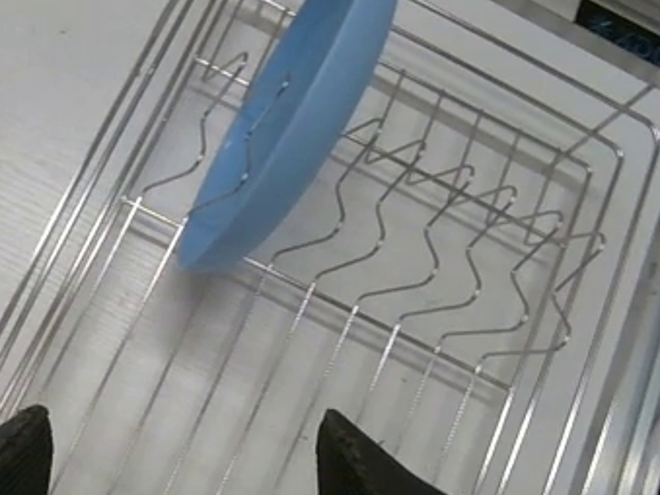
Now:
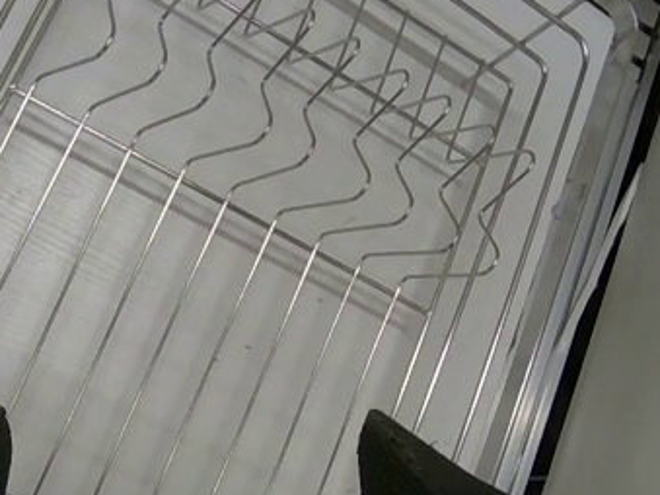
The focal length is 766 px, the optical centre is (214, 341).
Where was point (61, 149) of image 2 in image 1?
[164, 246]
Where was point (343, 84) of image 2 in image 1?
[420, 178]
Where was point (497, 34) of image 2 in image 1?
[569, 124]
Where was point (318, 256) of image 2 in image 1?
[399, 336]
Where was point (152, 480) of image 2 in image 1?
out of view
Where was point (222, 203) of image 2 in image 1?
[307, 290]
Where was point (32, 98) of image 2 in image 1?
[139, 206]
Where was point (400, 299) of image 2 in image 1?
[481, 375]
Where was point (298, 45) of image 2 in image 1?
[374, 147]
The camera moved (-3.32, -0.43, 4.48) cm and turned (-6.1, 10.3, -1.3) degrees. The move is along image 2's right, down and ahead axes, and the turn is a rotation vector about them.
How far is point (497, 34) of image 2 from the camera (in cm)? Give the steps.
In image 1: (569, 124)
Lens distortion: small
With the camera's turn undone = (569, 124) rotated by (6.1, -10.3, 1.3) degrees = (428, 57)
Disparity in x = 428 − 497 = -69 px
Pixels from centre = 428 − 214 = 214 px
Depth = (focal length × move right − pixels from centre × move ahead) / disparity = (766 × (-3.32) − 214 × 4.48) / (-69) = (-2543.12 − 958.72) / (-69) = -3501.84 / (-69) = 50.8 cm
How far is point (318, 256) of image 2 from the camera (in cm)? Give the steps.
In image 1: (399, 336)
Lens distortion: small
With the camera's turn undone = (399, 336) rotated by (6.1, -10.3, 1.3) degrees = (259, 258)
Disparity in x = 259 − 318 = -59 px
Pixels from centre = 259 − 214 = 45 px
Depth = (focal length × move right − pixels from centre × move ahead) / disparity = (766 × (-3.32) − 45 × 4.48) / (-59) = (-2543.12 − 201.6) / (-59) = -2744.72 / (-59) = 46.5 cm
